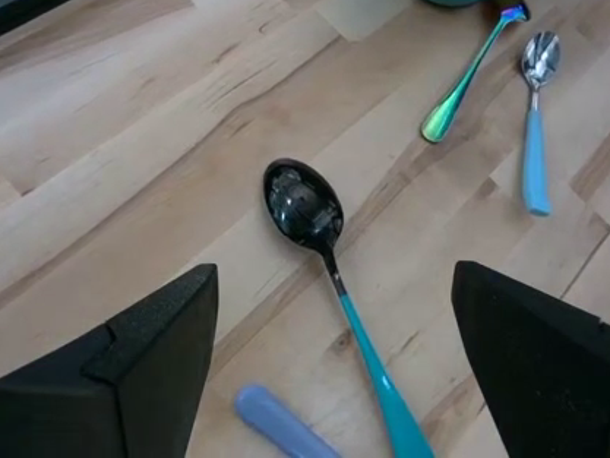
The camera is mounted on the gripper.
The blue handle at (534, 160): still ahead of the fingertips after they advance 17 cm in the direction they face?
Yes

Is the teal handle at (398, 429) sitting left or right of the fingertips? Reply in plain English.
The teal handle at (398, 429) lies to the gripper's right.

Camera-to-teal handle at (398, 429) range? Round it. Reply in plain English.
From the lens, the teal handle at (398, 429) is about 25 cm away.

How far would the fingers have to move in a straight line to touch the teal-handled spoon at (509, 2)? Round it. Reply in plain English.
The teal-handled spoon at (509, 2) is located 36 cm from the end effector's fingertips.

On which side, left or right, of the fingers is the blue handle at (534, 160)? Reply in plain English.
To reach the blue handle at (534, 160), the hand has to go right.

Relative to the claw's center line in the wrist camera, how far up or down is the teal handle at (398, 429)? Round it. Reply in plain English.
The vertical component of the teal handle at (398, 429)'s offset from the gripper axis, in the wrist image, is 15 cm down.

